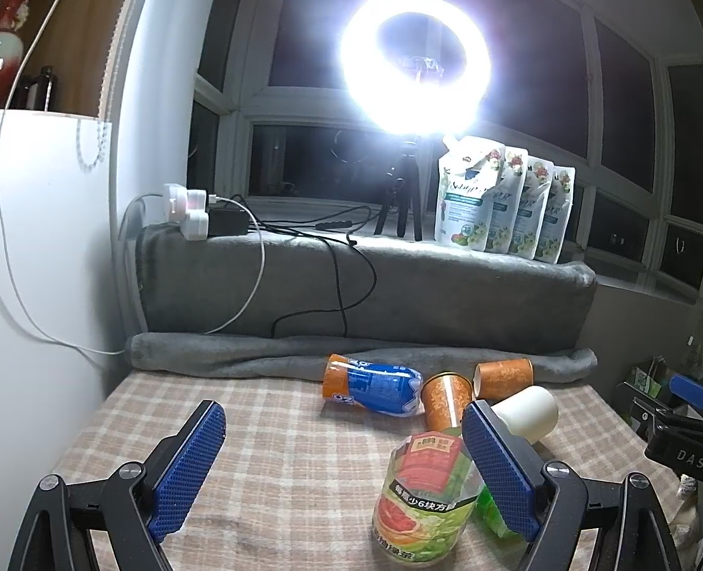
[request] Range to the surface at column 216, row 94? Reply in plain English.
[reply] From the viewpoint of this photo, the surface at column 216, row 94 is 80.9 cm away.
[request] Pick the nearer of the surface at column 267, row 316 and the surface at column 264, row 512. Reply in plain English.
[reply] Looking at the surface at column 267, row 316 and the surface at column 264, row 512, what sits nearer the lens is the surface at column 264, row 512.
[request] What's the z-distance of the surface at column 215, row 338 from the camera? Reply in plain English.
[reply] From the viewpoint of this photo, the surface at column 215, row 338 is 44.7 cm away.
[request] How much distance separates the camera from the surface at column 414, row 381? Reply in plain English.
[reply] From the viewpoint of this photo, the surface at column 414, row 381 is 38.1 cm away.
